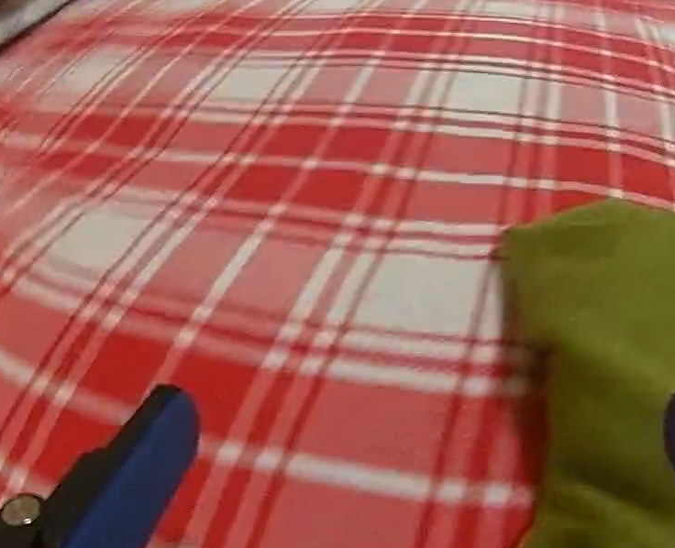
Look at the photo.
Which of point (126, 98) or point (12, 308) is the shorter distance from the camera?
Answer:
point (12, 308)
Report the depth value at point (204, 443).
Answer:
about 0.186 m
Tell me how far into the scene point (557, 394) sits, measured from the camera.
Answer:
about 0.164 m
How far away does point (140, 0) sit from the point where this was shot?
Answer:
about 0.555 m
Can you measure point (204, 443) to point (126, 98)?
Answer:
about 0.294 m
